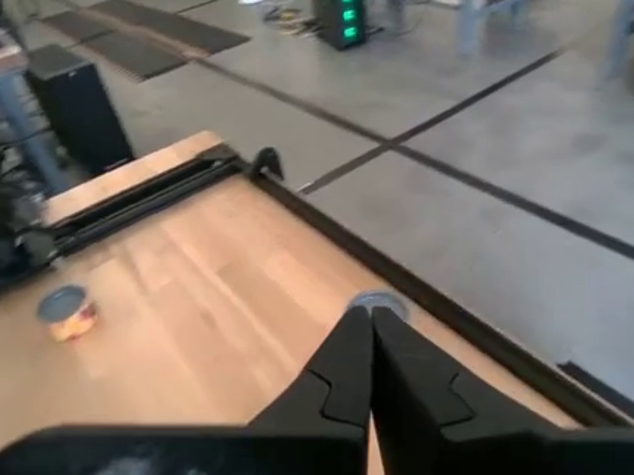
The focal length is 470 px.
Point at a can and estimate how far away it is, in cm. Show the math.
Position in the image: (66, 313)
Opposite edges: (53, 291), (82, 334)
Size in the image = √((82 − 53)² + (334 − 291)²) = 52 px
Actual size ≈ 6.7 cm
Depth = focal length × actual size ÷ size in the image = 470 × 6.7 ÷ 52 = 60.6 cm
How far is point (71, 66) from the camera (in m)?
2.37
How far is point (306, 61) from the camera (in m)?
3.67
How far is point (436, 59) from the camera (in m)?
3.37
